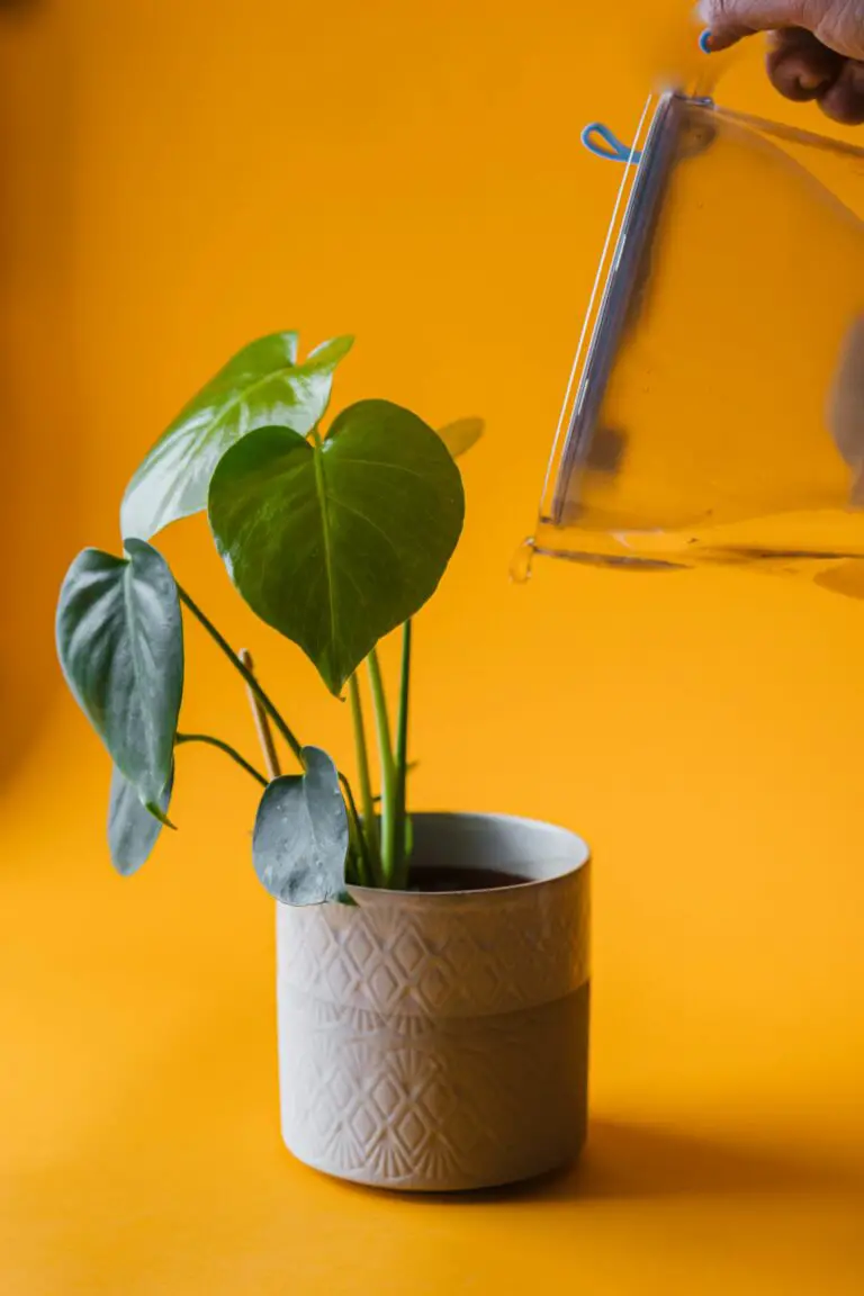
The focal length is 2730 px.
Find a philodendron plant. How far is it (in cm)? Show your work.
Pixel: (298, 578)
Endpoints: (267, 889), (294, 333)
Apparent size = sqrt((294 - 267)^2 + (889 - 333)^2) = 557 px
Actual size ≈ 21.4 cm
Depth = focal length * actual size / apparent size = 2730 * 21.4 / 557 = 104.9 cm
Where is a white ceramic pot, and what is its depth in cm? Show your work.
Pixel: (441, 1016)
Endpoints: (360, 1182), (539, 825)
Apparent size = sqrt((539 - 360)^2 + (1182 - 825)^2) = 399 px
Actual size ≈ 16.7 cm
Depth = focal length * actual size / apparent size = 2730 * 16.7 / 399 = 114.3 cm
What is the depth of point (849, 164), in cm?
109.8
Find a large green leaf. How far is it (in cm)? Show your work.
Pixel: (339, 528)
Endpoints: (271, 623), (419, 419)
Apparent size = sqrt((419 - 271)^2 + (623 - 419)^2) = 252 px
Actual size ≈ 9.4 cm
Depth = focal length * actual size / apparent size = 2730 * 9.4 / 252 = 101.8 cm
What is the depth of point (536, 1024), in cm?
114.6
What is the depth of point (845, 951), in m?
1.47
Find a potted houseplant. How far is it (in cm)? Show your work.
Pixel: (335, 852)
Endpoints: (213, 378), (485, 1182)
Apparent size = sqrt((485 - 213)^2 + (1182 - 378)^2) = 849 px
Actual size ≈ 35.1 cm
Depth = focal length * actual size / apparent size = 2730 * 35.1 / 849 = 112.9 cm
